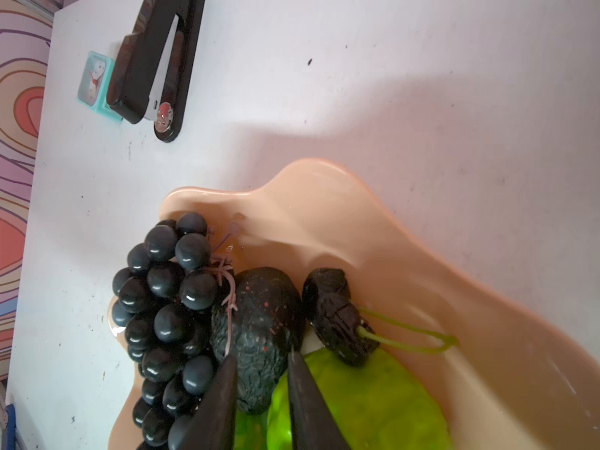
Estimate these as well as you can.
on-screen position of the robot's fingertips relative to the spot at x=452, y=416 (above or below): above
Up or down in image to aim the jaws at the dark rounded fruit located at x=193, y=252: up
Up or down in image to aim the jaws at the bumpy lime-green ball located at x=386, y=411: down
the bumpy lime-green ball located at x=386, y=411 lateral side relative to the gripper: right
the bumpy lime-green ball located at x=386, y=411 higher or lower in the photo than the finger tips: lower
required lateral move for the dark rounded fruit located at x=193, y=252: left
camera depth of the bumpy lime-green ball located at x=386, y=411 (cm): 9
